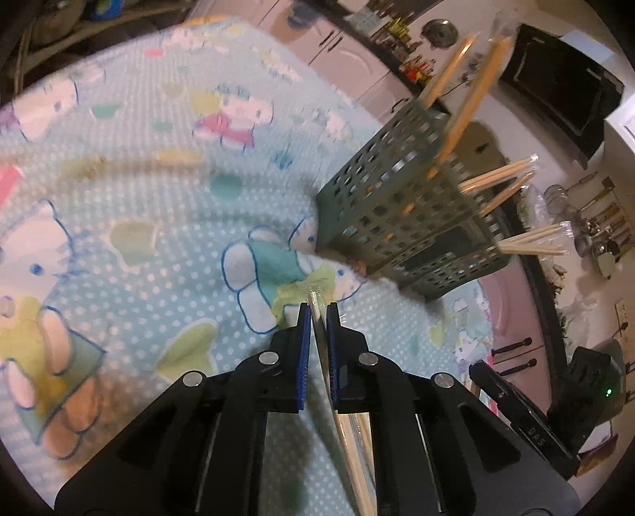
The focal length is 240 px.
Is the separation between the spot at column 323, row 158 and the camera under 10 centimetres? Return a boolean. False
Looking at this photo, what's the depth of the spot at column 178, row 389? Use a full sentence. From where the picture was taken, the spot at column 178, row 389 is about 6 centimetres away.
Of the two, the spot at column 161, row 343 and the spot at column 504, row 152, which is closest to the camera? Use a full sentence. In the depth comparison of the spot at column 161, row 343 and the spot at column 504, row 152, the closer one is the spot at column 161, row 343.
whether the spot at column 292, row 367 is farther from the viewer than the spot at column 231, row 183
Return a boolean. False
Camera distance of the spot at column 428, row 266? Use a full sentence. The z-distance from the camera to the spot at column 428, row 266 is 21 centimetres.
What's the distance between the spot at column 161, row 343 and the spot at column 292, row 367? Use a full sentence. The distance from the spot at column 161, row 343 to the spot at column 292, row 367 is 6 centimetres.
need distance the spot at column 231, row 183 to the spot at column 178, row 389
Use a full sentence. A straight line from the spot at column 231, row 183 to the spot at column 178, row 389 would be 13 centimetres long.
